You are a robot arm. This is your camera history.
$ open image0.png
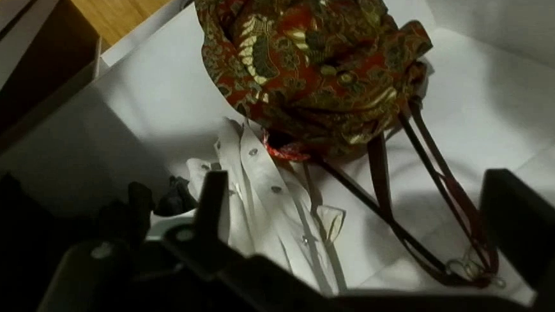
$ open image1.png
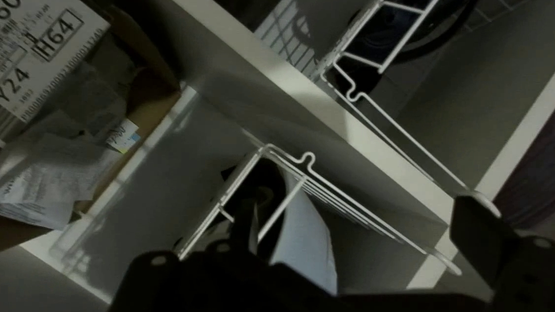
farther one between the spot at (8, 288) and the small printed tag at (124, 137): the small printed tag at (124, 137)
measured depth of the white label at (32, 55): 23.0 cm
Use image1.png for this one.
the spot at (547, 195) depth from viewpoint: 28.1 cm
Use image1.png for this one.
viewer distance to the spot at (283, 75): 25.8 cm
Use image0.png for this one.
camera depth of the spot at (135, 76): 94.0 cm
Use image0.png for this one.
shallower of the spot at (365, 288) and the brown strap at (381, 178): the spot at (365, 288)
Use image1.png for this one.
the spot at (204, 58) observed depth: 33.6 cm
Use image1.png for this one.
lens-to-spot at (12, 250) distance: 49.3 cm
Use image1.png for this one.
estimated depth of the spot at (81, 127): 39.0 cm
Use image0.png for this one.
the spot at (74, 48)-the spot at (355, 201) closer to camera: the spot at (355, 201)
